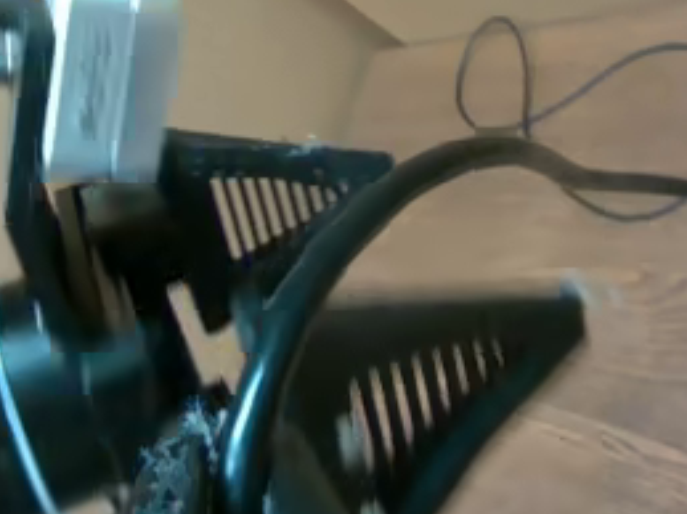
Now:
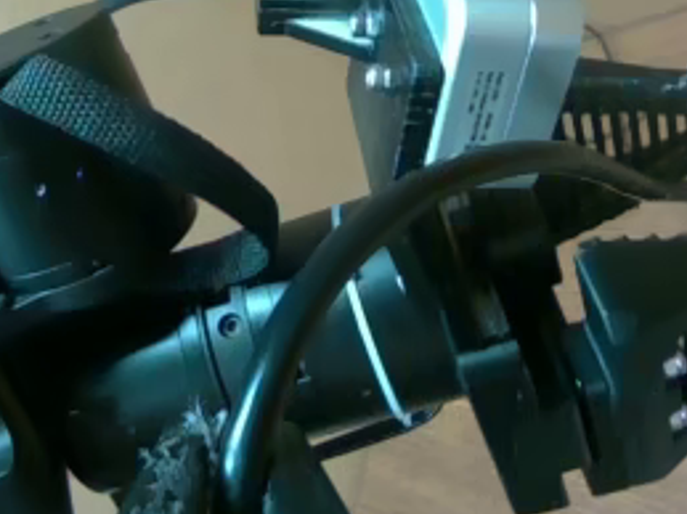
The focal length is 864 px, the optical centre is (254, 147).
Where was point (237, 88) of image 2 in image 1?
hidden
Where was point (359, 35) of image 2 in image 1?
moved
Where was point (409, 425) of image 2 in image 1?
moved
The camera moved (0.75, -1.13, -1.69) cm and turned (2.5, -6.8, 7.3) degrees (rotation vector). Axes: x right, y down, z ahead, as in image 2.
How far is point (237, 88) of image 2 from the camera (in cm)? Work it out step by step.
In image 1: hidden, so can't triangulate
Depth ≈ 106.1 cm
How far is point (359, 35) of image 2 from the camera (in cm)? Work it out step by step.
In image 1: it moved, so can't triangulate
Depth ≈ 19.8 cm
